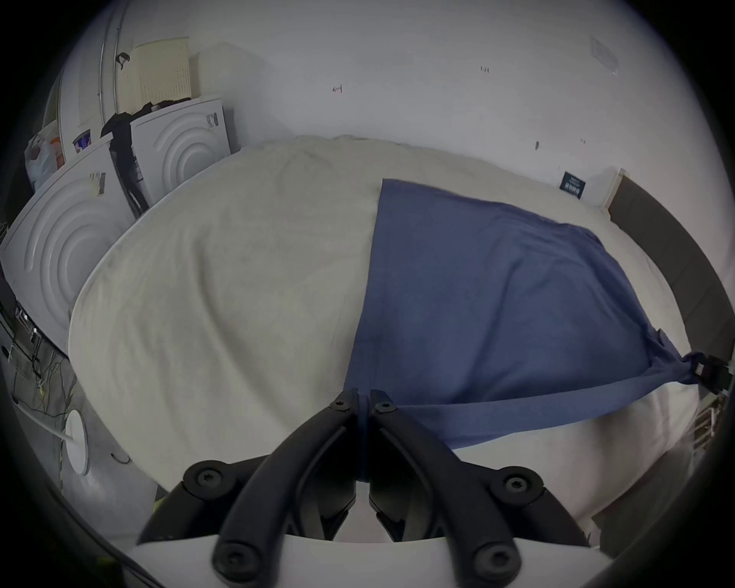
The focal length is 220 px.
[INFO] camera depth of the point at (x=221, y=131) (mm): 747
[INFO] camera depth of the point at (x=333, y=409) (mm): 86
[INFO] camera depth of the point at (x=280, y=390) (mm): 170
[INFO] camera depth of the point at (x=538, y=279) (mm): 259
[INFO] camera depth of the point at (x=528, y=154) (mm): 733
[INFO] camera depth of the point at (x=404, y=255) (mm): 279
